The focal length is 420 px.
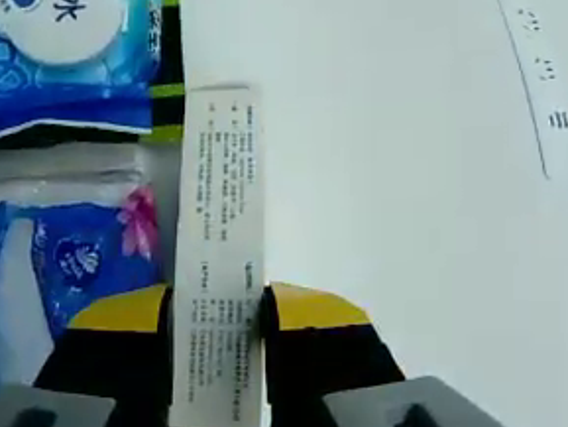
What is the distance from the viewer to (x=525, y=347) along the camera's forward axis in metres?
0.25

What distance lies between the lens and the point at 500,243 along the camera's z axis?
24.3 centimetres

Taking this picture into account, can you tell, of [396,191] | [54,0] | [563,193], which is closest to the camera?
[54,0]

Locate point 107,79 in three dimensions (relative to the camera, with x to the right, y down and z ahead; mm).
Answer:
(-73, -53, 152)

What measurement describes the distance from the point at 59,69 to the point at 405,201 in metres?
0.19

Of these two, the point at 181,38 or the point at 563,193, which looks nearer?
the point at 181,38

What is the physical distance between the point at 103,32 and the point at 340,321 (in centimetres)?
14.8

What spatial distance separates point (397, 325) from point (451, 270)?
0.148 feet

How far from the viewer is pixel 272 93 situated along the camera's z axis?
0.21 metres

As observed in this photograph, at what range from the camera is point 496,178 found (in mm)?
245

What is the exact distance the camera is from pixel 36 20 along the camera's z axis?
14.5 cm

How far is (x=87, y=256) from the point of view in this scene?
0.428 feet

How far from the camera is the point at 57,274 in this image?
0.12m

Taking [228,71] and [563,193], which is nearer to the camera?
[228,71]

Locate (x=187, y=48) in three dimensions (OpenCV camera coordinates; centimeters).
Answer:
(-4.9, -8.5, 19.8)

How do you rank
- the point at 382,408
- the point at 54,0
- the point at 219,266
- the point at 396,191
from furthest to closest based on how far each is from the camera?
the point at 396,191
the point at 54,0
the point at 219,266
the point at 382,408

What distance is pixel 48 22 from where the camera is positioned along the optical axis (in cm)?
14.6

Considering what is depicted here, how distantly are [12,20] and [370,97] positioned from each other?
0.19m

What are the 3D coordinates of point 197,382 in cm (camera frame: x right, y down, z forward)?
(-2.2, 4.9, 11.0)

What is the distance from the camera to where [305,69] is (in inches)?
8.45

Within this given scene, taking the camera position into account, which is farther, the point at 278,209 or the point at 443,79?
the point at 443,79

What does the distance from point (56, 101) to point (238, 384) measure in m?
0.13

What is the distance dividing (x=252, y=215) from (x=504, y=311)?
0.20 metres
